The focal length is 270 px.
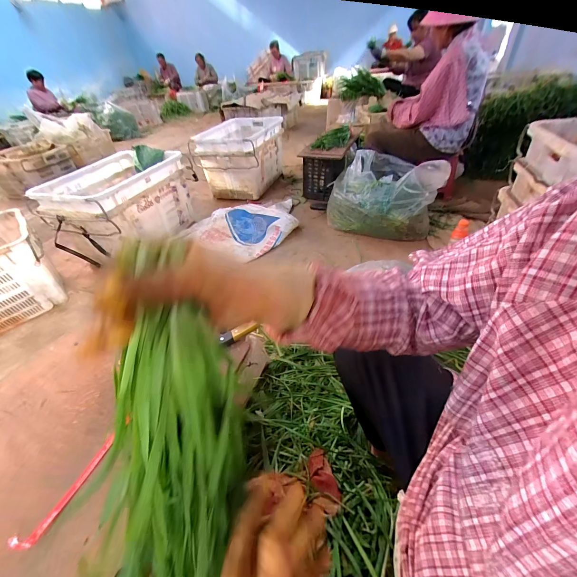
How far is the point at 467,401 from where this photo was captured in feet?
0.90

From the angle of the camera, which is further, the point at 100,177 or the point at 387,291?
the point at 100,177

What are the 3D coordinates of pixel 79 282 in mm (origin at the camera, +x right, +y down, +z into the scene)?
(-1055, -32, 1378)

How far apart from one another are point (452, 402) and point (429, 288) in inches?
4.81

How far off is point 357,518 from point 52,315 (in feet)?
4.60

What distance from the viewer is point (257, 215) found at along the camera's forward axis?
1.56 metres

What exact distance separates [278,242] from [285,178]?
0.98 metres

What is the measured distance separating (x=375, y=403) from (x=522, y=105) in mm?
2157

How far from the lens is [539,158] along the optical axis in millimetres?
821

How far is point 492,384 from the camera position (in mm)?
220

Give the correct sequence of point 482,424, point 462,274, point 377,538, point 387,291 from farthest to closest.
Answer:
point 377,538
point 387,291
point 462,274
point 482,424

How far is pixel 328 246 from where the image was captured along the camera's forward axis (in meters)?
1.51

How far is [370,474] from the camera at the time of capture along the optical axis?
1.830ft

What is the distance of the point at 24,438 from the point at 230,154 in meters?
1.70

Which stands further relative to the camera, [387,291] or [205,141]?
[205,141]

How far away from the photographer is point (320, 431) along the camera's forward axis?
622 mm

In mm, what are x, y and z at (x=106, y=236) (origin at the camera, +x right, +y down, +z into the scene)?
(-848, -241, 1273)

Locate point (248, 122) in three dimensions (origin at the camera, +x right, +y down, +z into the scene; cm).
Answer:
(-29.6, -124.1, 203.8)

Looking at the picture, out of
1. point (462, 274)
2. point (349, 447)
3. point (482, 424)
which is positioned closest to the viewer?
point (482, 424)

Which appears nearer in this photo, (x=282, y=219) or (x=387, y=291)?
(x=387, y=291)

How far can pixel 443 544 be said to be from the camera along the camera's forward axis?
25.8cm

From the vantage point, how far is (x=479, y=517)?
0.22 meters

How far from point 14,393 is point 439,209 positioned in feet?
6.11
